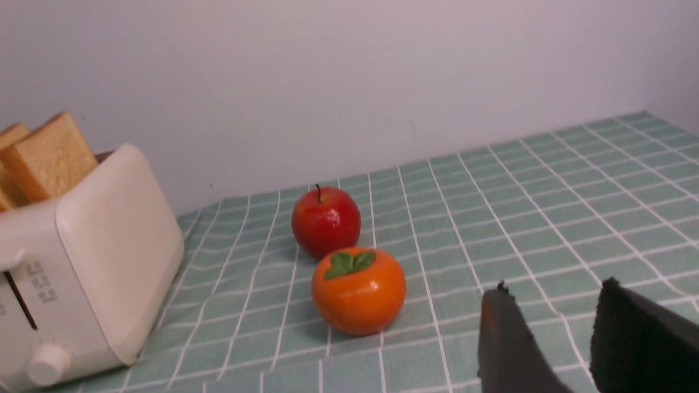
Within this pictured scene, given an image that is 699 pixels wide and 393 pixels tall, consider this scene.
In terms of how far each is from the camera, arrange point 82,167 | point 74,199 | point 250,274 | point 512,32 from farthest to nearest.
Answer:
1. point 512,32
2. point 250,274
3. point 82,167
4. point 74,199

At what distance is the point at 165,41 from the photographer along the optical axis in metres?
0.696

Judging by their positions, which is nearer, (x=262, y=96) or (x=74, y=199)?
(x=74, y=199)

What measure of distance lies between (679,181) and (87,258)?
1.958 feet

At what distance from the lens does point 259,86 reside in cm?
73.5

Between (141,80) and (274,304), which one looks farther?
(141,80)

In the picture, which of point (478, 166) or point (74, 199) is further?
point (478, 166)

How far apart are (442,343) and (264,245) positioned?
0.325m

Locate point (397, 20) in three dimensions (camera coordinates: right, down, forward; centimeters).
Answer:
(5.2, -26.0, 69.6)

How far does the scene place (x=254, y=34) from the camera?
69.7cm

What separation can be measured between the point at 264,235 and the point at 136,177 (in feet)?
0.625

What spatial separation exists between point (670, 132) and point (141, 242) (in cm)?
67.5

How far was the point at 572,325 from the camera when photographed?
0.383 m

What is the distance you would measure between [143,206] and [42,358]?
18.4 centimetres

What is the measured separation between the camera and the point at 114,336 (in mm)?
440

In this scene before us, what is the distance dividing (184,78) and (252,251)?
0.924 ft

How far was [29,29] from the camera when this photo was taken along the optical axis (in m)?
0.683

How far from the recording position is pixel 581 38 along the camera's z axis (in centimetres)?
71.6

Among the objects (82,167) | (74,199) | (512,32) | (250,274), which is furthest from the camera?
(512,32)

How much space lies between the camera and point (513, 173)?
672 millimetres

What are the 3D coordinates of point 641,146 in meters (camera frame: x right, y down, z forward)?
(0.366, -0.077, 0.649)

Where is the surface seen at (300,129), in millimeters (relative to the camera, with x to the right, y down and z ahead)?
(-93, -119, 768)

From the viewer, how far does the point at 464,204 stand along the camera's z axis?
621mm
